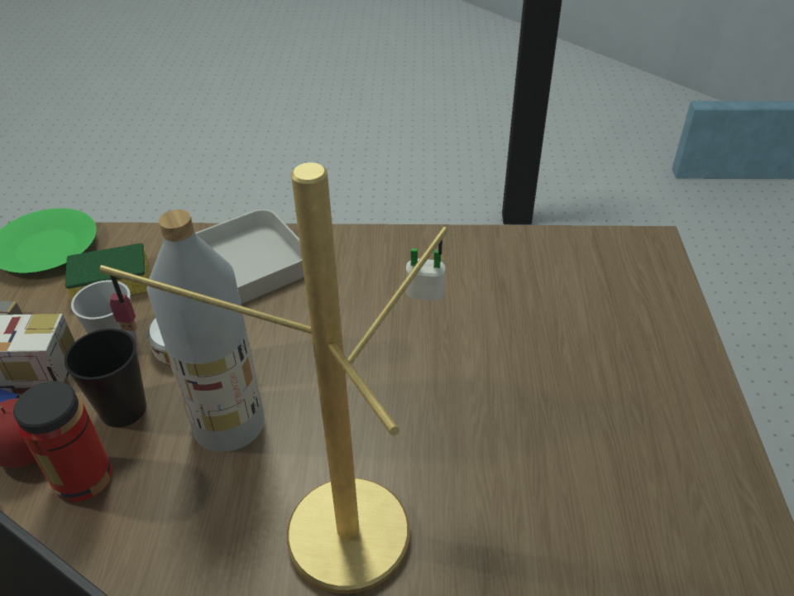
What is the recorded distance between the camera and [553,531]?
81.3 cm

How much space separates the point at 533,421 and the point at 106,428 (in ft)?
1.72

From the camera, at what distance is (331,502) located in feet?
2.71

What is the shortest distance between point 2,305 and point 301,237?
0.71m

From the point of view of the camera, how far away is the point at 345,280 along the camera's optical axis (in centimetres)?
111.8

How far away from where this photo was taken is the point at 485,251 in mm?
1163

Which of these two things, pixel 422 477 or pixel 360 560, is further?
pixel 422 477

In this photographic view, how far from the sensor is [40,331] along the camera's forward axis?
0.93 meters

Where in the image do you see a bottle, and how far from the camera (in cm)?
(205, 338), 76.8 cm

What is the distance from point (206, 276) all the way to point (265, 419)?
25.8 cm

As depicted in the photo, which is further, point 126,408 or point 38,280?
point 38,280

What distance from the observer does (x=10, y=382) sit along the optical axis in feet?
3.11

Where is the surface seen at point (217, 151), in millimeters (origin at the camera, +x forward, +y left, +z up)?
(2655, 631, 518)

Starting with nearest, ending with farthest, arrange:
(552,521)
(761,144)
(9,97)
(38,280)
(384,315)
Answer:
(384,315) < (552,521) < (38,280) < (761,144) < (9,97)

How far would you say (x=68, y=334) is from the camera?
97.2 centimetres

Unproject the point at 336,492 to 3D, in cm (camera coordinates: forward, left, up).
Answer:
(73.7, 6.0, -19.1)

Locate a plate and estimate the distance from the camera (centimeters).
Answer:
(45, 239), 119.2 centimeters

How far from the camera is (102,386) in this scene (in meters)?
0.86

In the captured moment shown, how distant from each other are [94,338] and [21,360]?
103 millimetres
